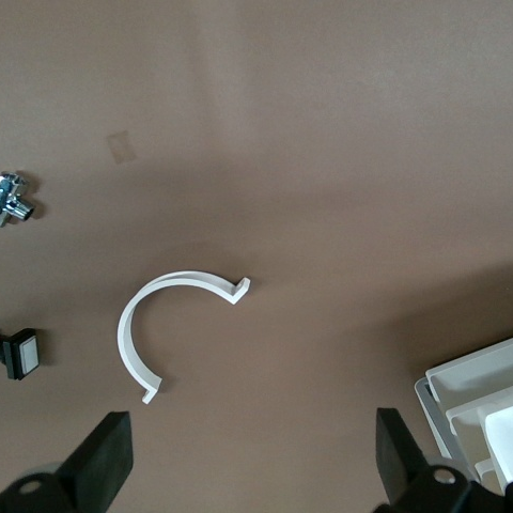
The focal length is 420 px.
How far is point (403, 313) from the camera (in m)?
0.489
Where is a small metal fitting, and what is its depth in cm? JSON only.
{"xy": [11, 202], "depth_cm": 42.4}
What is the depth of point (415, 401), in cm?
52.8
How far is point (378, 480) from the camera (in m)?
0.568
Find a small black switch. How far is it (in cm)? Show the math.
Position in the image: (12, 354)
Edges: (6, 334), (12, 380)
Apparent size = sqrt((12 - 6)**2 + (380 - 334)**2) = 46 px
Physical size ~ 5.2 cm
Depth = focal length * physical size / apparent size = 420 * 5.2 / 46 = 47.5 cm
